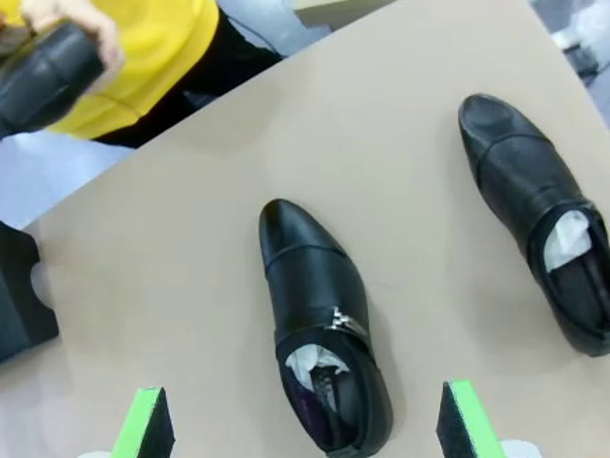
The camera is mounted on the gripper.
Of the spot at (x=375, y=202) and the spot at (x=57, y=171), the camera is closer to the spot at (x=375, y=202).
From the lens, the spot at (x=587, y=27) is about 1.304 m away.
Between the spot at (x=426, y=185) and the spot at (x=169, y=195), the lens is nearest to the spot at (x=426, y=185).
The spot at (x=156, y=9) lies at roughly 0.691 m from the camera.
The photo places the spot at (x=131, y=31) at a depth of 0.683 m.
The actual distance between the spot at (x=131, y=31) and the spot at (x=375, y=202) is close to 0.453 m.
